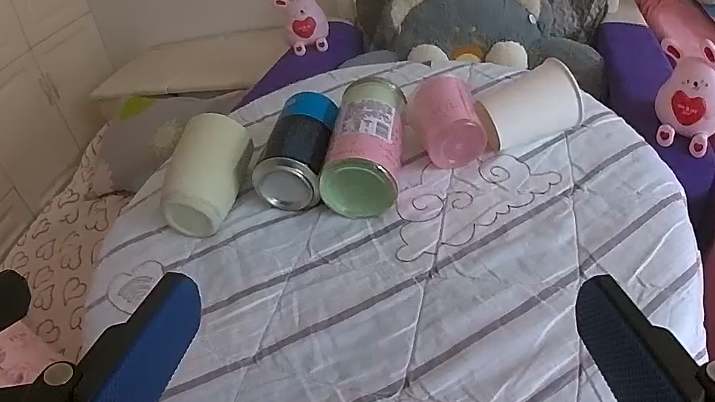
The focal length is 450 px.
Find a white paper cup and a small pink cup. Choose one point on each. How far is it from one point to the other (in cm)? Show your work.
White paper cup: at (538, 103), depth ~ 39.1 cm
Small pink cup: at (449, 127), depth ~ 39.6 cm
Difference in the image plane ~ 8.5 cm
Depth difference = 39.6 - 39.1 = 0.5 cm
Straight-line distance = sqrt(difference in the image plane**2 + depth difference**2) = sqrt(8.5**2 + 0.5**2) = 8.5 cm
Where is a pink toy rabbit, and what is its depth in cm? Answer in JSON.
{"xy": [692, 101], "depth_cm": 55.1}
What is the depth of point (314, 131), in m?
0.41
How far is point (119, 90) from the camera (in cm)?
148.7
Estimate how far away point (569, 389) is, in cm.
22.7
